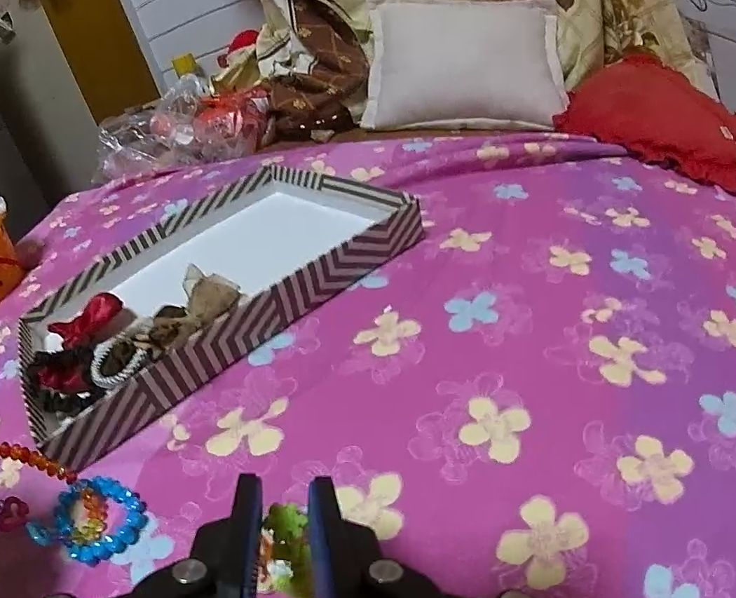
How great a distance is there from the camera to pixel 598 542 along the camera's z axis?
0.472ft

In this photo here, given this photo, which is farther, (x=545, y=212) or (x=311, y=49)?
(x=311, y=49)

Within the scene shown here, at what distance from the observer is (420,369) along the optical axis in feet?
0.80

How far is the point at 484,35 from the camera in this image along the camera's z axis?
0.73 m

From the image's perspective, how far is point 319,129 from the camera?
836mm

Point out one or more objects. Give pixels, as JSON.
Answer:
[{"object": "blue beaded bracelet", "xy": [101, 519]}]

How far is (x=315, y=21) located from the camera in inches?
31.22

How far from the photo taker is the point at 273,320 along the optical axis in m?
0.28

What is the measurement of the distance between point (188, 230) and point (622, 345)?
1.370 ft

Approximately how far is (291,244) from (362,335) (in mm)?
150

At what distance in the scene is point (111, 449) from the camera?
0.22 metres

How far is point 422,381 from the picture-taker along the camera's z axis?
0.23 metres

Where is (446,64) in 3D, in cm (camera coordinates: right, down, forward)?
(17.2, -45.9, 74.3)

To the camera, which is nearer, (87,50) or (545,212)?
(545,212)

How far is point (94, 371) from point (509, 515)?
0.28 metres

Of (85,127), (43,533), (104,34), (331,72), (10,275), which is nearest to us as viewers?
(43,533)

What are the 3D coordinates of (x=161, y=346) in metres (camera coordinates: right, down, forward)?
(-0.119, 0.025, 0.227)

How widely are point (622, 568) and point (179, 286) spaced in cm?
38.6
